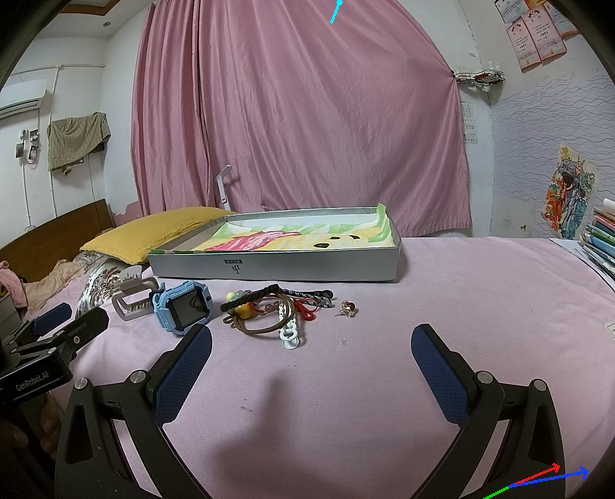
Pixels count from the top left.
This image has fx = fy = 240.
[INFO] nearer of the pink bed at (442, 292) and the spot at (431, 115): the pink bed at (442, 292)
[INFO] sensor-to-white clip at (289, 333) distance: 0.178 m
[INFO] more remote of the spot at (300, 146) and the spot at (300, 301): the spot at (300, 146)
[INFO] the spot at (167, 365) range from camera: 0.069 m
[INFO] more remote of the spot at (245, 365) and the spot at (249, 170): the spot at (249, 170)
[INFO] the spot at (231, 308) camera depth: 0.198 m
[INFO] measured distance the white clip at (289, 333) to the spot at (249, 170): 1.455 m
